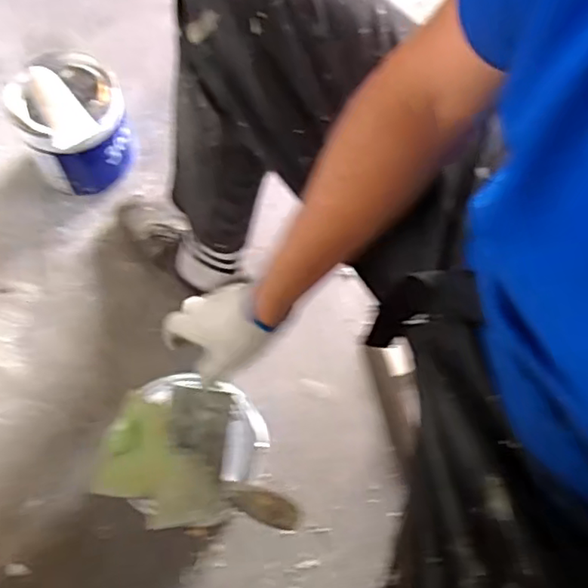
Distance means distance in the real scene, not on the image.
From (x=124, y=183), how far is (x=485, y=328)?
2.190 ft

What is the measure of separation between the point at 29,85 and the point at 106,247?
247mm

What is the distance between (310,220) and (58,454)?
50.9 centimetres

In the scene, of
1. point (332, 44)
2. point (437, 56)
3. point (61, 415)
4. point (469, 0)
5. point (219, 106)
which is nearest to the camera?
point (469, 0)

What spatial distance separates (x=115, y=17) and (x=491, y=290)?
3.045ft

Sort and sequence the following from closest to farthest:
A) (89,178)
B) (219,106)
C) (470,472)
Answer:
(470,472), (219,106), (89,178)

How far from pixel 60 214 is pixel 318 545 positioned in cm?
59.1

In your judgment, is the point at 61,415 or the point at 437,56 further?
the point at 61,415

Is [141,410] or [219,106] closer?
[219,106]

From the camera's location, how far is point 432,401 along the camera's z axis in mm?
461

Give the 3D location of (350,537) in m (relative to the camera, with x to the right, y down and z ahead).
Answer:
(0.069, 0.298, 0.758)

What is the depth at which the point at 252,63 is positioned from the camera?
49.3cm

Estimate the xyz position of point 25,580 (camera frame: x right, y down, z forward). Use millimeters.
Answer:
(-320, 340, 719)

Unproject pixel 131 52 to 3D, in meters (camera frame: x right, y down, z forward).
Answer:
(-0.271, -0.403, 0.974)

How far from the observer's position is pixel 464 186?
46.3 centimetres

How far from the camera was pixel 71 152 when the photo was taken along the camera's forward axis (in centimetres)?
80.2

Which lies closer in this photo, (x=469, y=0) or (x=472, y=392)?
(x=469, y=0)

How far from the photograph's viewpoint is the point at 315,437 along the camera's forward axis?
0.799m

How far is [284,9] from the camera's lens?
1.535 feet

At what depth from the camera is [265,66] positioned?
19.34 inches

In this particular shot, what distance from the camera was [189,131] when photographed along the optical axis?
0.607 metres

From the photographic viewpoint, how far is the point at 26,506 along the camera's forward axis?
749 millimetres

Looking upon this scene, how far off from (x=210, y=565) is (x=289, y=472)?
5.63 inches
